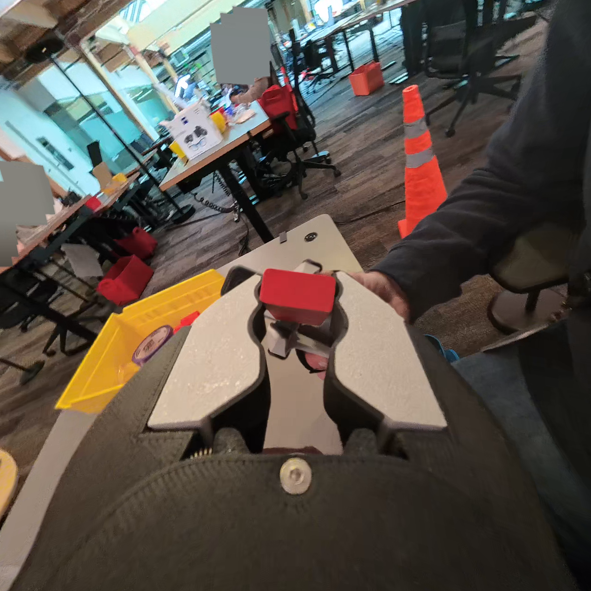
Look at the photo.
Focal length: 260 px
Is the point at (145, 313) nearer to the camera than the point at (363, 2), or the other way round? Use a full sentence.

In the depth comparison of the point at (363, 2) and the point at (145, 313), the closer one is the point at (145, 313).

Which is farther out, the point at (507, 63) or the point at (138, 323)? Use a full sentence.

Between the point at (507, 63) and the point at (138, 323), the object deeper in the scene is the point at (507, 63).

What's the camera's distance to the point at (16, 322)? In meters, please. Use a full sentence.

The point at (16, 322) sits 2.12m from the camera.

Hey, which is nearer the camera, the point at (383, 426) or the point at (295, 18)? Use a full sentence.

The nearer to the camera, of the point at (383, 426) and the point at (295, 18), is the point at (383, 426).

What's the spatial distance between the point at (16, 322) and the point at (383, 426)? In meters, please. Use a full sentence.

The point at (16, 322) and the point at (383, 426) sit about 3.10m from each other.

